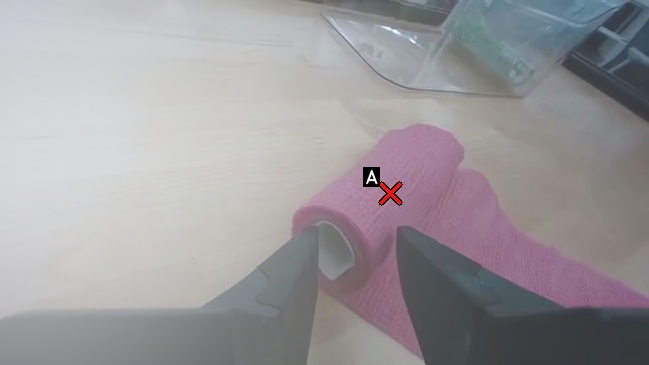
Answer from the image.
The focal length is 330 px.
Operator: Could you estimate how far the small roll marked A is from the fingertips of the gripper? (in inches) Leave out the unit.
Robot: 1.1
